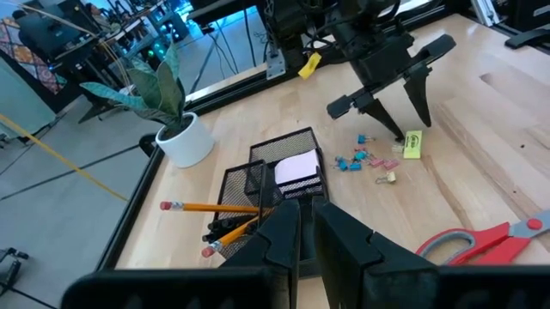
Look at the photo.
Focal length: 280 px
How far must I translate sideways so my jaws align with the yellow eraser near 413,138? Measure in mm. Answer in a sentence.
To line the gripper up with the yellow eraser near 413,138, it needs to move 181 mm right.

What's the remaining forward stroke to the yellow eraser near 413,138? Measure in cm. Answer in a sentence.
Along the tool axis, the yellow eraser near 413,138 sits beyond the tool tip by 28.1 cm.

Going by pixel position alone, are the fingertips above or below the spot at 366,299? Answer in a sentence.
In the picture, the fingertips are above the spot at 366,299.

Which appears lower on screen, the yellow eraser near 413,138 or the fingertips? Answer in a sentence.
In the photo, the fingertips appear lower than the yellow eraser near 413,138.

